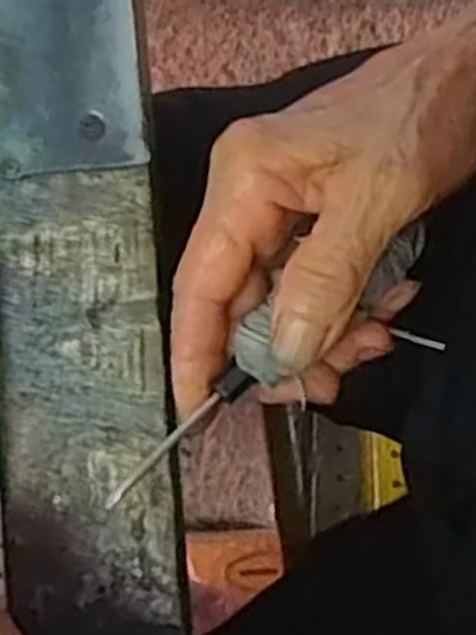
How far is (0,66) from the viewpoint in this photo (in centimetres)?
29.4

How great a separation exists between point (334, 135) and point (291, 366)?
6.4cm

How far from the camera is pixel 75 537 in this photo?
0.290 meters

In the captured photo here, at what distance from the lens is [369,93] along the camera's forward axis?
0.249 meters

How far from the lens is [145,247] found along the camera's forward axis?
0.977 ft

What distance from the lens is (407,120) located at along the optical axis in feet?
0.789

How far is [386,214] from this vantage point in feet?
0.780

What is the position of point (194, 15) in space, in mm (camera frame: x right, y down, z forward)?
(-50, -346, 1001)

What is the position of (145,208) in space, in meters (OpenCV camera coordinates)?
(-0.031, -0.036, 0.299)

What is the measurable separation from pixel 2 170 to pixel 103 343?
0.066 m

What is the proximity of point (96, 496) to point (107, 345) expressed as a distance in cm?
4.5

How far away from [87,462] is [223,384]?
0.184 ft

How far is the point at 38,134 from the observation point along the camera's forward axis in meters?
0.295

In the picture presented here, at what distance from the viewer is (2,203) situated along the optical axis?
29.7cm

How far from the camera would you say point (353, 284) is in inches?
9.61

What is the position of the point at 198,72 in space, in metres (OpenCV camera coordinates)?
(-0.045, -0.276, 0.992)
